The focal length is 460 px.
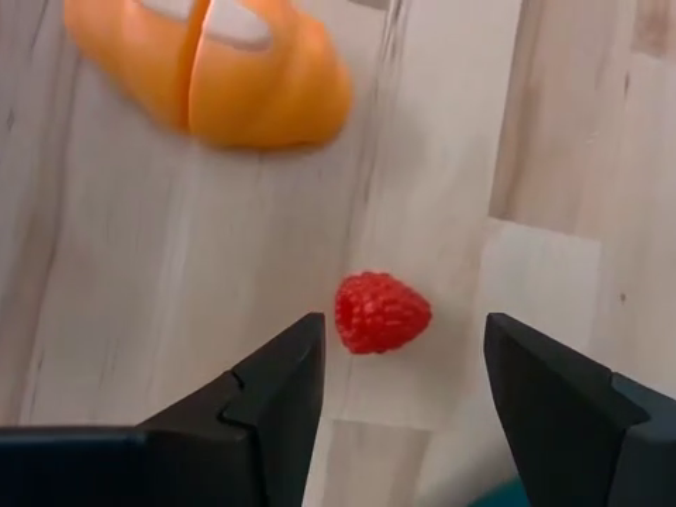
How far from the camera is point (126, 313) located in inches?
5.21

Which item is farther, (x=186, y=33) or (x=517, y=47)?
(x=517, y=47)

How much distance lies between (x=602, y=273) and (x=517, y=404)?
9.1cm

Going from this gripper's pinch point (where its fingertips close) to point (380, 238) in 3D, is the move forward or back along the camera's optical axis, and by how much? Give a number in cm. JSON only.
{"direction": "forward", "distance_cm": 3.4}

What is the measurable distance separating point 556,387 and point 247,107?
0.296 ft

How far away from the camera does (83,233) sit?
13.2 cm

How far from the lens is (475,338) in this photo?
145 millimetres

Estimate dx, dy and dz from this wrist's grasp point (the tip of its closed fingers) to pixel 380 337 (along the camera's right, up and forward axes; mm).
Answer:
(-7, -2, 12)

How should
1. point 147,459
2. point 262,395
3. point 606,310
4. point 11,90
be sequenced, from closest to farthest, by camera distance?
point 147,459
point 262,395
point 11,90
point 606,310

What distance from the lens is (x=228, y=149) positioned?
5.40 inches

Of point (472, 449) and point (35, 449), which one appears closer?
point (35, 449)

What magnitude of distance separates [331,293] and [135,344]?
0.187 feet

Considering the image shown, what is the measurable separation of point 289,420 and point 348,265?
72 millimetres

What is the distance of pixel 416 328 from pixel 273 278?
4.5 cm

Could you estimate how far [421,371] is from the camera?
0.469 feet

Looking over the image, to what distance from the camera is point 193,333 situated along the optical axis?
0.441 feet

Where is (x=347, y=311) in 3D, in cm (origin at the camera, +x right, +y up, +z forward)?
(0.3, -1.6, 12.1)

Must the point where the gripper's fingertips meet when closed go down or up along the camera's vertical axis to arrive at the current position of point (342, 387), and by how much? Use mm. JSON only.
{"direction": "down", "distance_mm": 21}

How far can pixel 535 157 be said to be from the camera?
0.150 m

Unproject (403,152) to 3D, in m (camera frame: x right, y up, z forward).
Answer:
(0.021, 0.032, 0.144)

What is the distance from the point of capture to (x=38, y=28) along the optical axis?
132 millimetres

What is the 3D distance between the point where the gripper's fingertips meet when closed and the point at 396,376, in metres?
0.038

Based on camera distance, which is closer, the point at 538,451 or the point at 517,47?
the point at 538,451

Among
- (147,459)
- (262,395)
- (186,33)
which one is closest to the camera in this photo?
(147,459)

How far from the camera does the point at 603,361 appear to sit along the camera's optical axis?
0.151 m

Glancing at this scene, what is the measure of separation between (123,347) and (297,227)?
59 millimetres

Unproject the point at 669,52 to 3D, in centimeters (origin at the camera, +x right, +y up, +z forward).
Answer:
(12.2, 7.4, 15.8)
